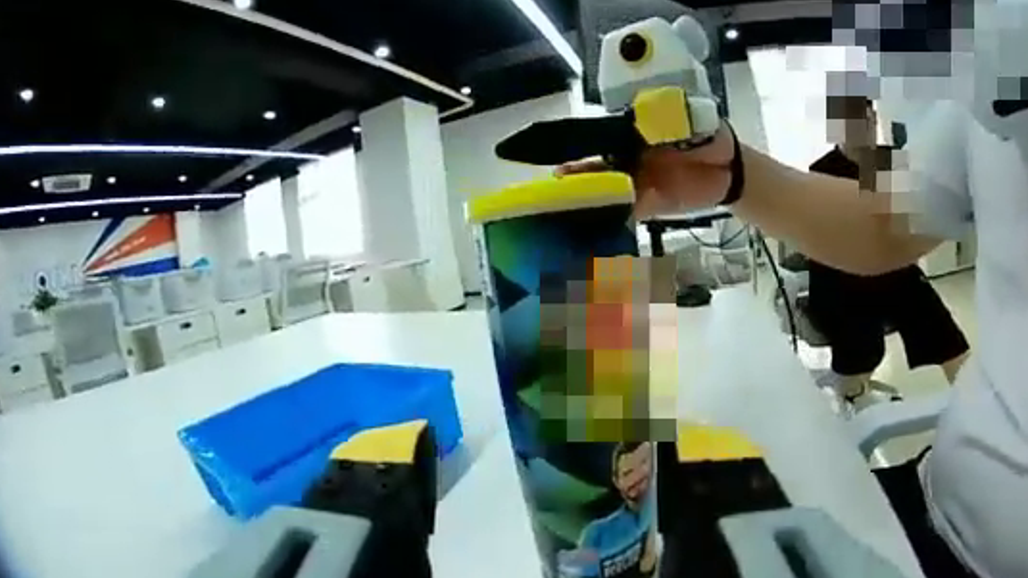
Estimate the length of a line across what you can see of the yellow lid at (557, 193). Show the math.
Actual size ≈ 5.9 cm
Edges: (468, 206), (632, 184)
Apparent size = √((632 - 468)² + (206 - 184)²) = 165 px
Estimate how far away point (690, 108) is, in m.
0.204
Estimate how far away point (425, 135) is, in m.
4.588
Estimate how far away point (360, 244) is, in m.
5.022
